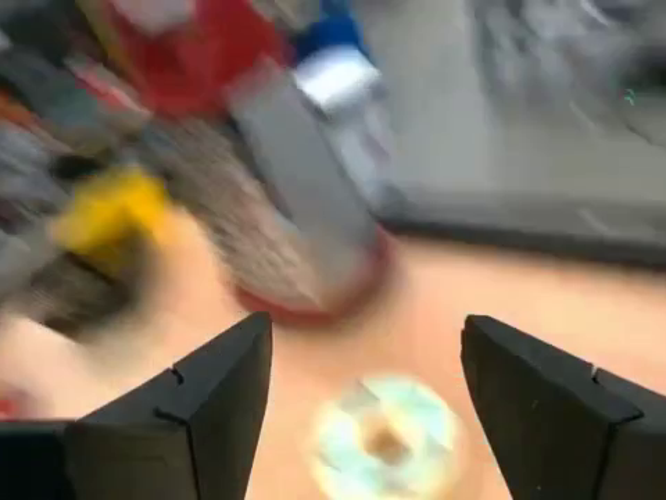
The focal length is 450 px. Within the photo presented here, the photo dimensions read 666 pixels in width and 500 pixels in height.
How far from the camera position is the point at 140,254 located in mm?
543

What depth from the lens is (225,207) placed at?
0.320 m

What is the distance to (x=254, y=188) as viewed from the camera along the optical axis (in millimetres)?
293

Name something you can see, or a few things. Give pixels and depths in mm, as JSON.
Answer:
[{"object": "green-white doughnut", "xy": [385, 438], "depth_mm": 233}]

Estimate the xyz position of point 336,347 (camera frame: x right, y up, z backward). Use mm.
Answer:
(2, -71, -325)

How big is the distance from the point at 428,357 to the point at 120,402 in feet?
0.821

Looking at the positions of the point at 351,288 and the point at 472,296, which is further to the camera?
the point at 351,288

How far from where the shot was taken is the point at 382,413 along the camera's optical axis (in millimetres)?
241

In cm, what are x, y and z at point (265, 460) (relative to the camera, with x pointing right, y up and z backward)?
(-4.2, -13.0, -27.3)

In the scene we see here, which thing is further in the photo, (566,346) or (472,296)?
(472,296)

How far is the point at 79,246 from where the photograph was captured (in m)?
0.545

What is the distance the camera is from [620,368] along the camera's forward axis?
9.50 inches

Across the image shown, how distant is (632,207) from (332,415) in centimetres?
25.6

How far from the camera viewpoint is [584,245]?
1.014 feet

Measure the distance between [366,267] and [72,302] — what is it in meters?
0.308

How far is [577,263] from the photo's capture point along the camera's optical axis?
0.307 metres

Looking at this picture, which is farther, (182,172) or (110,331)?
(110,331)

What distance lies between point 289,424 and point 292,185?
15.6 cm
